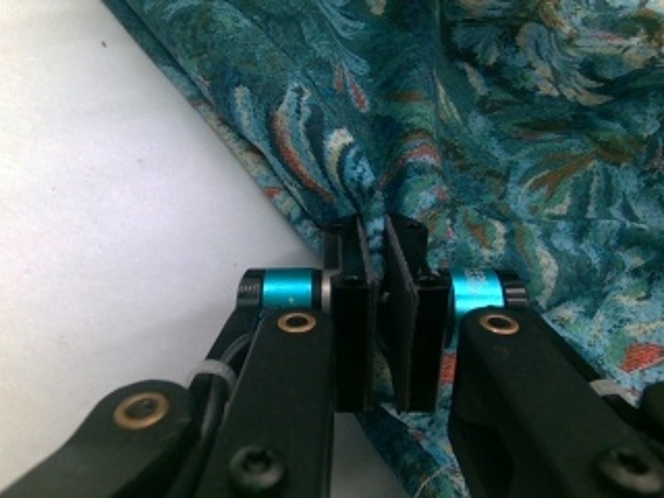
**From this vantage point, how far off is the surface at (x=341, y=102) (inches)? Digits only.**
5.1

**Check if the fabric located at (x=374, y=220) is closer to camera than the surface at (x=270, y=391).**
no

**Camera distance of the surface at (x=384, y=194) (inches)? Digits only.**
4.5

